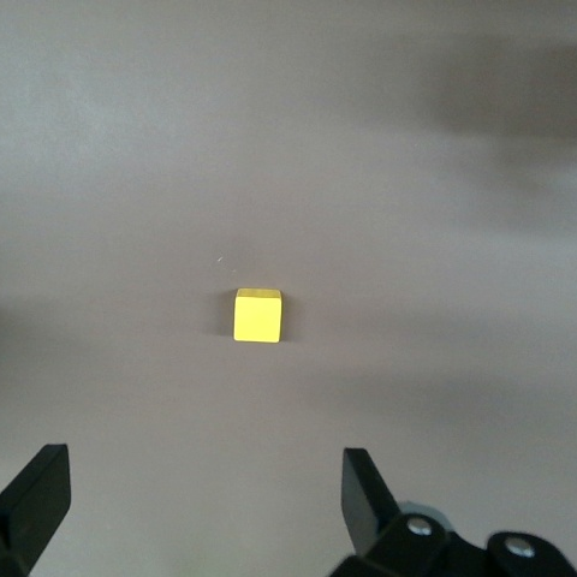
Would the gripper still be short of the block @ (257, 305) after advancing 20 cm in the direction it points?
yep
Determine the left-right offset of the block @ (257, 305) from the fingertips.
3.2 cm right
